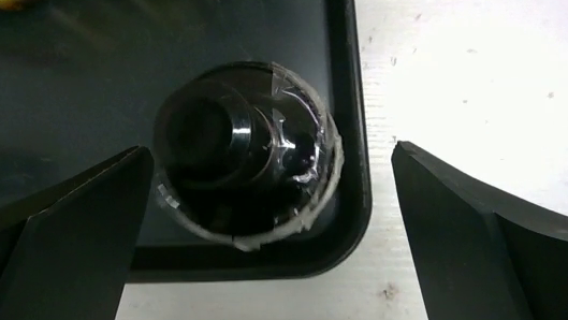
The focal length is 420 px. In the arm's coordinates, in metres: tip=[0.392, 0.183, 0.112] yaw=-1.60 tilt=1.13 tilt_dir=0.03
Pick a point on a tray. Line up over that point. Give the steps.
Tray: at (355, 107)
Going straight down, the gripper lands at: (271, 154)
Offset right in the image ≈ 0.033 m
Offset up in the image ≈ 0.031 m
Image right, in the arm's axes = (cos(yaw), sin(yaw)) = (cos(-1.60), sin(-1.60)) = (-0.029, -1.000)
Image up, in the arm's axes = (-sin(yaw), cos(yaw)) = (1.000, -0.029)
Move = offset right * image right + offset up * image up = 0.033 * (-0.029, -1.000) + 0.031 * (1.000, -0.029) = (0.030, -0.034) m
Target = tip + move = (0.392, 0.183) + (0.030, -0.034) = (0.422, 0.149) m
Length of the move = sqrt(0.030^2 + (-0.034)^2) = 0.045 m
Lined up to begin with (within 0.02 m)? 0.045 >= 0.02, so no
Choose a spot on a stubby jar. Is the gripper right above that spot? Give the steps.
Stubby jar: at (242, 149)
Going straight down, the gripper lands at: (271, 154)
Offset right in the image ≈ 0.000 m
Offset up in the image ≈ -0.004 m
Image right, in the arm's axes = (cos(yaw), sin(yaw)) = (cos(-1.60), sin(-1.60)) = (-0.029, -1.000)
Image up, in the arm's axes = (-sin(yaw), cos(yaw)) = (1.000, -0.029)
Move = offset right * image right + offset up * image up = 0.000 * (-0.029, -1.000) + (-0.004) * (1.000, -0.029) = (-0.004, 0.000) m
Target = tip + move = (0.392, 0.183) + (-0.004, 0.000) = (0.388, 0.183) m
Length of the move = sqrt((-0.004)^2 + 0.000^2) = 0.004 m
Lined up (within 0.02 m)? 0.004 < 0.02, so yes
